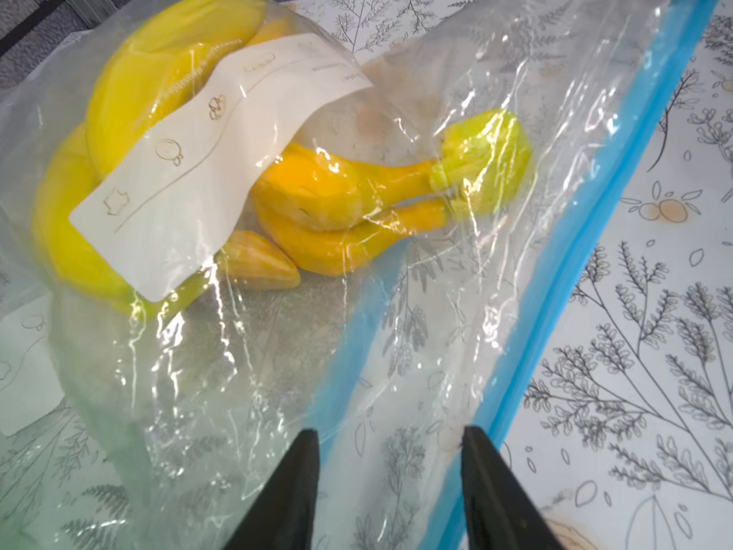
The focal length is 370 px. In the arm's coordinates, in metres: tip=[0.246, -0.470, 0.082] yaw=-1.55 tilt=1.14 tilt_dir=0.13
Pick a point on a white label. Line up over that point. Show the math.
White label: at (158, 216)
Where the gripper would land: (423, 475)
Gap right in the image ≈ -0.085 m
Gap up in the image ≈ 0.075 m
Image right, in the arm's axes = (cos(yaw), sin(yaw)) = (cos(-1.55), sin(-1.55)) = (0.021, -1.000)
Image up, in the arm's axes = (-sin(yaw), cos(yaw)) = (1.000, 0.021)
Move = gap right × image right + gap up × image up = -0.085 × (0.021, -1.000) + 0.075 × (1.000, 0.021) = (0.073, 0.087) m
Goal = tip + move = (0.246, -0.470) + (0.073, 0.087) = (0.319, -0.383) m
Distance to move = √(0.073² + 0.087²) = 0.114 m
Lined up already (within 0.02 m)? 0.114 ≥ 0.02, so no
